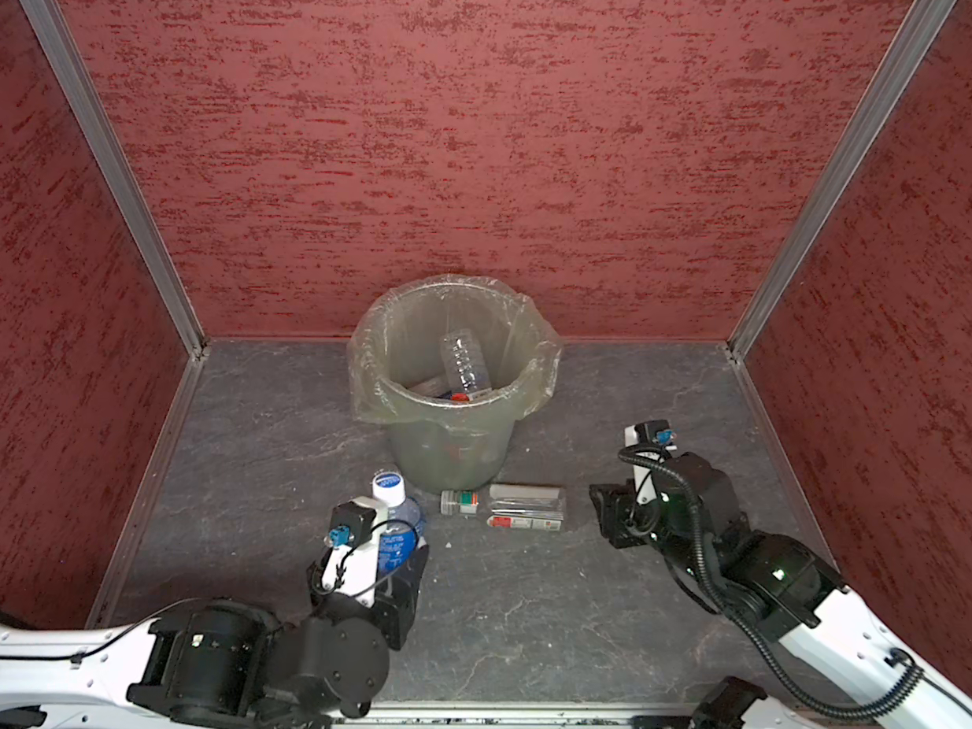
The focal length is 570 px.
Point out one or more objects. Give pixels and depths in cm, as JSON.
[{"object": "blue cap clear bottle", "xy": [463, 368], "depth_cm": 95.0}, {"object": "green band square bottle", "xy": [509, 505], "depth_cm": 99.0}, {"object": "black corrugated cable", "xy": [913, 671], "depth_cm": 41.7}, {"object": "grey mesh waste bin", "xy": [486, 359], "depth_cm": 98.2}, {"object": "clear plastic bin liner", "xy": [486, 359], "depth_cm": 98.2}]
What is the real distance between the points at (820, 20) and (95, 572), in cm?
137.3
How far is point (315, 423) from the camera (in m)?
1.110
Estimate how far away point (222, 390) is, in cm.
116.5
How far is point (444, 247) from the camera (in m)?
1.078
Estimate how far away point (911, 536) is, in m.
0.813
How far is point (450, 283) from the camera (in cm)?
93.0
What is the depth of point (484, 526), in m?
0.952
